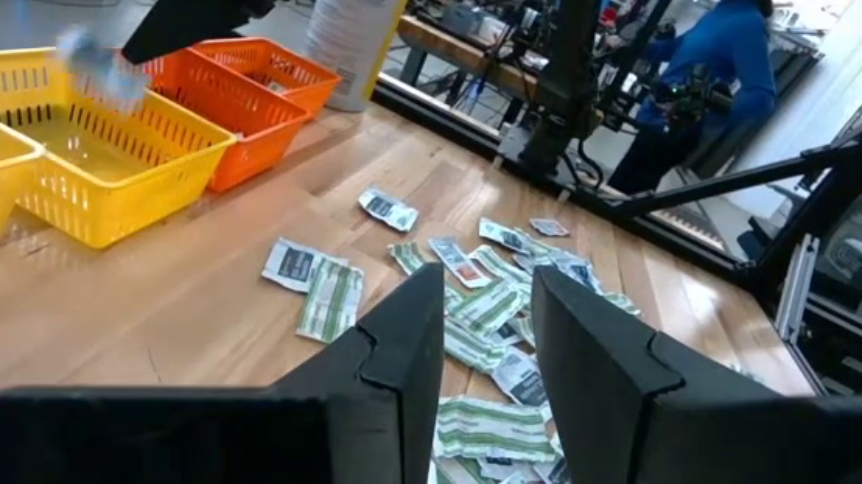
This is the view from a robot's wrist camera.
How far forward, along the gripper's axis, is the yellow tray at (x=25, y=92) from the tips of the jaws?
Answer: About 0.258 m, forward only.
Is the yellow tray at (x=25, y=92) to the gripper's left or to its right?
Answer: I'm going with left.
